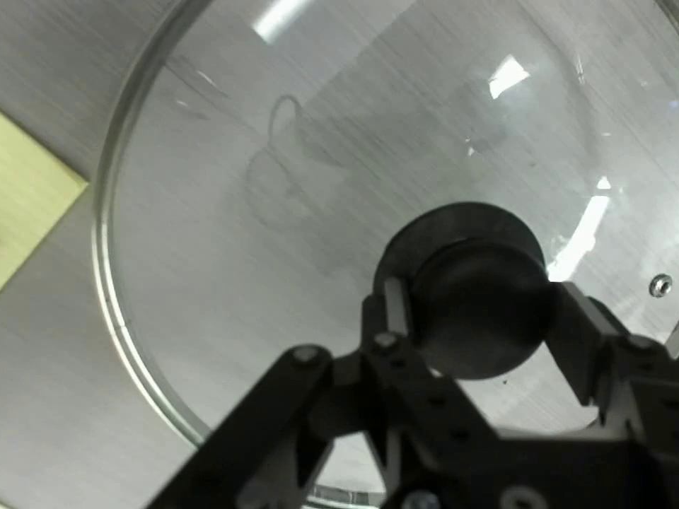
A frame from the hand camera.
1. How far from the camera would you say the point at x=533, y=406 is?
34 centimetres
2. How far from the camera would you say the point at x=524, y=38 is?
26 centimetres
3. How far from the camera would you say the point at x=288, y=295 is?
32 centimetres
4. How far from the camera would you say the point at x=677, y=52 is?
26 centimetres
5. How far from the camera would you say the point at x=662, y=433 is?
9 centimetres
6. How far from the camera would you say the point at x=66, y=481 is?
37 centimetres
